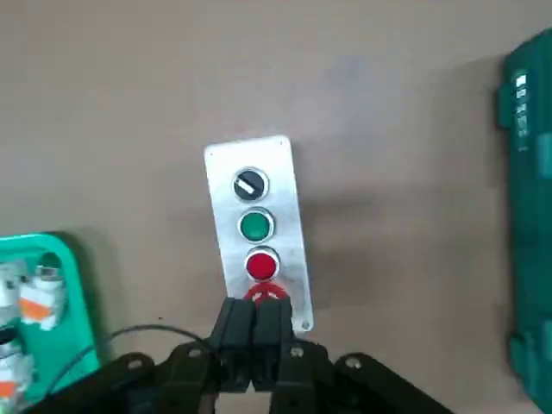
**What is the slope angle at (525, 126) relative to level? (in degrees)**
~81 degrees

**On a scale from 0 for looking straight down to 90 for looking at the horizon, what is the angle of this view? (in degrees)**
~10 degrees

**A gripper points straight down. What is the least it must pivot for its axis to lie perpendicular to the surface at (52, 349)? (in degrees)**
~0 degrees

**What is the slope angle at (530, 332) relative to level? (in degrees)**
~80 degrees

